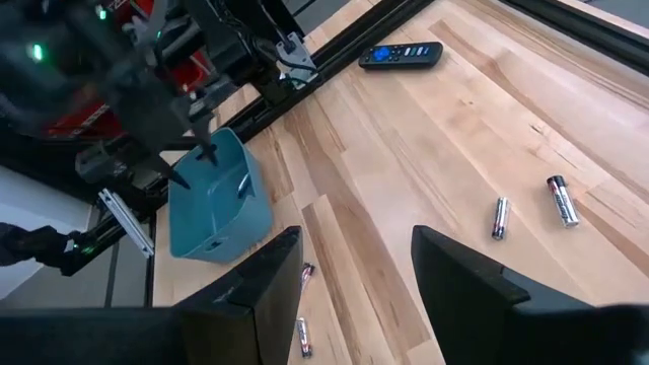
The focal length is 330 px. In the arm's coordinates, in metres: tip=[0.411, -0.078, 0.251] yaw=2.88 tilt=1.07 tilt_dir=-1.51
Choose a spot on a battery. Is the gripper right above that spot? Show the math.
Battery: pixel (555, 181)
Going straight down, the gripper lands at: (489, 351)
Gap right in the picture ≈ 0.100 m
Gap up in the picture ≈ 0.140 m
Picture right, in the arm's axes = (cos(yaw), sin(yaw)) = (cos(2.88), sin(2.88)) = (-0.966, 0.259)
Picture up, in the arm's axes = (-sin(yaw), cos(yaw)) = (-0.259, -0.966)
Move = gap right × picture right + gap up × picture up = 0.100 × (-0.966, 0.259) + 0.140 × (-0.259, -0.966) = (-0.133, -0.109) m
Goal = tip + move = (0.411, -0.078) + (-0.133, -0.109) = (0.278, -0.187) m
Distance to move = √((-0.133)² + (-0.109)²) = 0.172 m
Lined up (within 0.02 m)? 0.172 ≥ 0.02, so no
